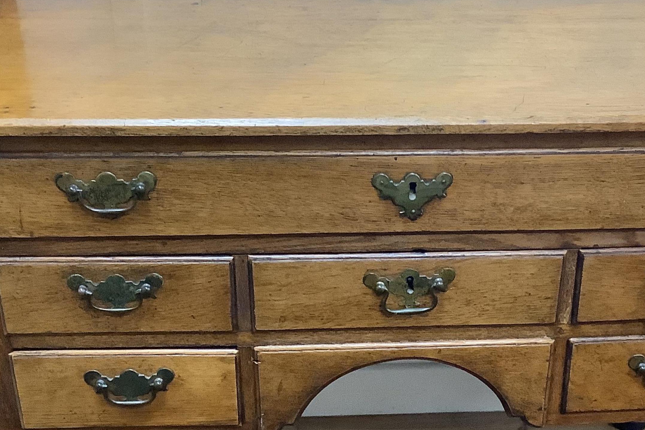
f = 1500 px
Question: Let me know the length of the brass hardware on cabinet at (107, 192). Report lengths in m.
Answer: It's 0.09 m long.

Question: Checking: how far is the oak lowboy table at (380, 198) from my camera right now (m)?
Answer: 1.44 m, roughly.

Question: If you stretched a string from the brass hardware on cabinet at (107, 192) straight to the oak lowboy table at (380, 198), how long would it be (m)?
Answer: They're about 0.26 m apart.

